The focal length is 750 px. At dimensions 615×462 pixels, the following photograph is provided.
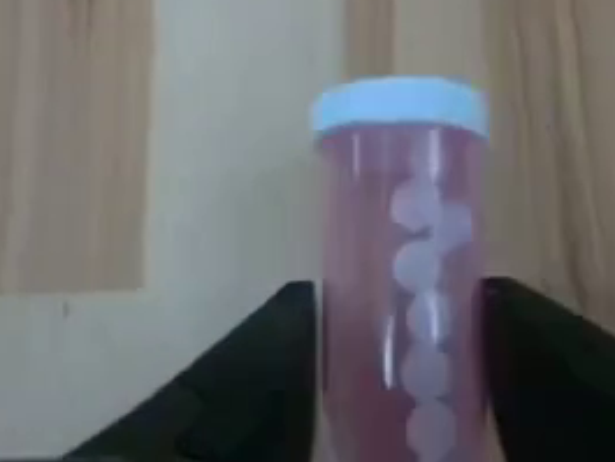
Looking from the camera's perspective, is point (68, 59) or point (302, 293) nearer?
point (302, 293)

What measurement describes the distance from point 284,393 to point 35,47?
0.092 meters

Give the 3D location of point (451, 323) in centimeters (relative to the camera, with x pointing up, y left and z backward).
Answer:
(-1.2, -1.9, -9.7)

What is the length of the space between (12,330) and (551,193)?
0.090 metres

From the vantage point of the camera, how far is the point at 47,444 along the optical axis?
0.120 metres

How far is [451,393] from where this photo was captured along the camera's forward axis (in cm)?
9.6

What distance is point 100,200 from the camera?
0.128 m

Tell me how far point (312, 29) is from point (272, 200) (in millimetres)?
32

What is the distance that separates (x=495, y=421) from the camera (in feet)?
0.329

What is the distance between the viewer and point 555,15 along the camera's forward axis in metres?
0.127

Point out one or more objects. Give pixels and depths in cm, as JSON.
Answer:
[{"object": "pink medicine bottle", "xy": [398, 256], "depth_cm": 9.7}, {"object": "cap", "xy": [398, 107], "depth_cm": 9.7}]

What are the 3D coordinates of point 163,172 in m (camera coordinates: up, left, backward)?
(0.010, 0.024, -0.128)

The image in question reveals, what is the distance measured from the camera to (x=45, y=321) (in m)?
0.125

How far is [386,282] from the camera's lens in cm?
9.7

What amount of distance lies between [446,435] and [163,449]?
0.145 feet

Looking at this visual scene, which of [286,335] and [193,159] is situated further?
[193,159]

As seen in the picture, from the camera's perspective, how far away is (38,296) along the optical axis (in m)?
0.126
